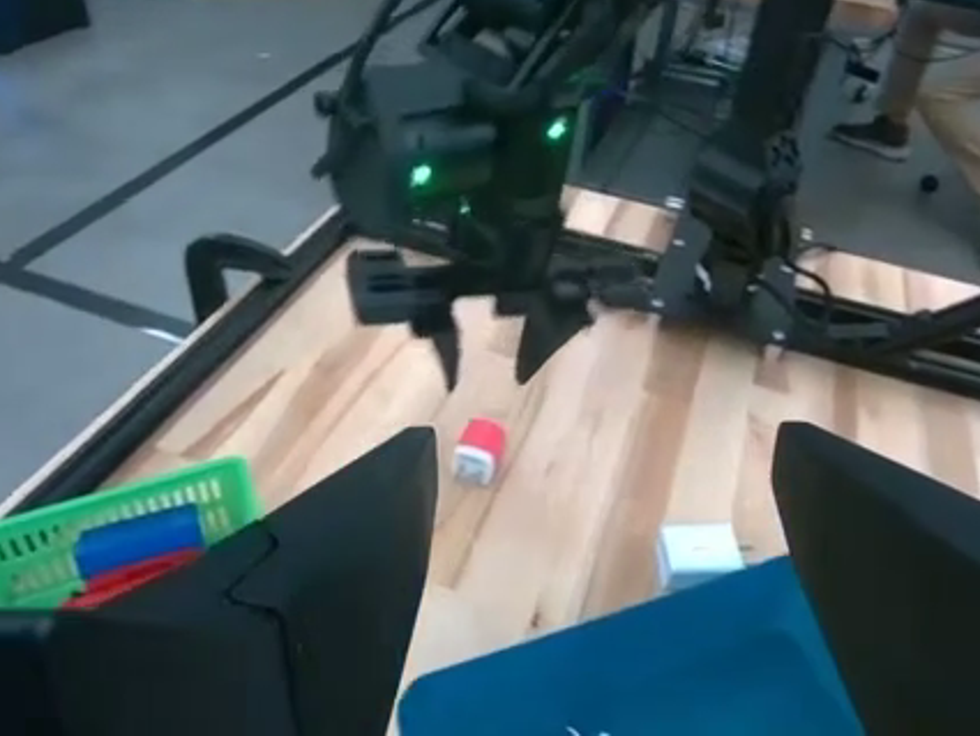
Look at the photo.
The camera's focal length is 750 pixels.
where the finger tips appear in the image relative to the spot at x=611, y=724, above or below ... above
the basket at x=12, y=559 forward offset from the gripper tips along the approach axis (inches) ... 9.7
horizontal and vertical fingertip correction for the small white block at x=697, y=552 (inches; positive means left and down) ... [-3.3, 9.4]
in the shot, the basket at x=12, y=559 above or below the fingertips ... below
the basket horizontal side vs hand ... left
